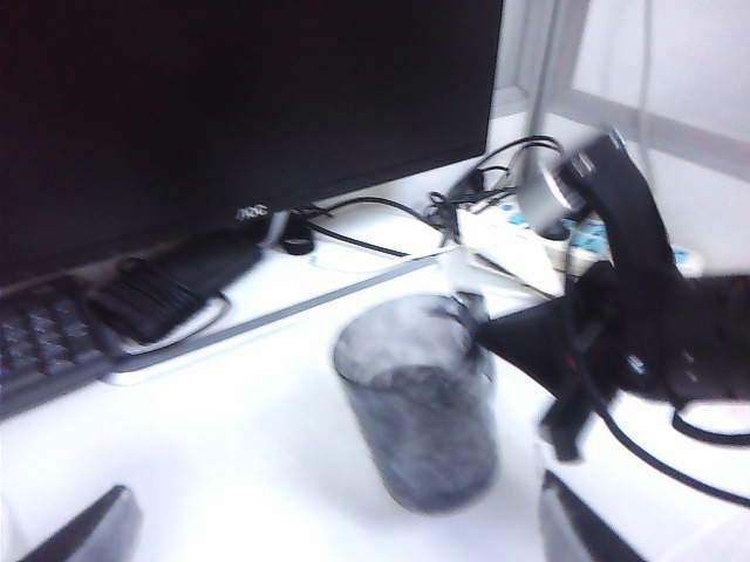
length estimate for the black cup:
12.8cm
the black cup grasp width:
7.1cm
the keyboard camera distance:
40.0cm
